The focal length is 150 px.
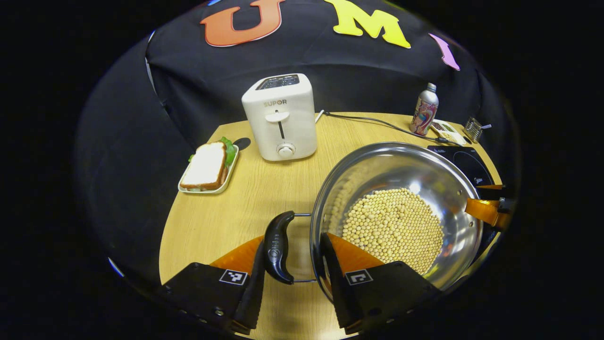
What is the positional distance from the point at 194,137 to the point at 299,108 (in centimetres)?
54.0

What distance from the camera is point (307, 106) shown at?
218mm

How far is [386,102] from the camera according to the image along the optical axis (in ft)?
1.627

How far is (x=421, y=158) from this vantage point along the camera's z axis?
0.590 ft

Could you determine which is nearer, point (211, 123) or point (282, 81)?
point (282, 81)

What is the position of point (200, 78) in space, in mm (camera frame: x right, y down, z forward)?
(-359, -383, 343)

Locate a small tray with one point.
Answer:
(227, 179)

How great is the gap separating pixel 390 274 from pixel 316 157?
0.901 feet

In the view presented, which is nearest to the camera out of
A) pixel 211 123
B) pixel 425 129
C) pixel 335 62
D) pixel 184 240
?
pixel 184 240

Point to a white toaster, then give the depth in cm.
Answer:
(281,118), 21.7 cm

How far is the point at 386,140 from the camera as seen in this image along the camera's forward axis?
13.30 inches

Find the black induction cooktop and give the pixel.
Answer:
(465, 160)

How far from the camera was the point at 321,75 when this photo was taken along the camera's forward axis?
41.9 centimetres

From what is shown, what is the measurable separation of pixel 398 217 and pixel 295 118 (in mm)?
235

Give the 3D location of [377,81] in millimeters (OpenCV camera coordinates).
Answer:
(297, -399, 428)

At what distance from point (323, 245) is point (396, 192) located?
0.538 feet

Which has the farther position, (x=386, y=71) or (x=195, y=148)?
(x=195, y=148)

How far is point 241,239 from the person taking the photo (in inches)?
7.79

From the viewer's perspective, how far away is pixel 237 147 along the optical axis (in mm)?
323

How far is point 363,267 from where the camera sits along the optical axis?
75mm
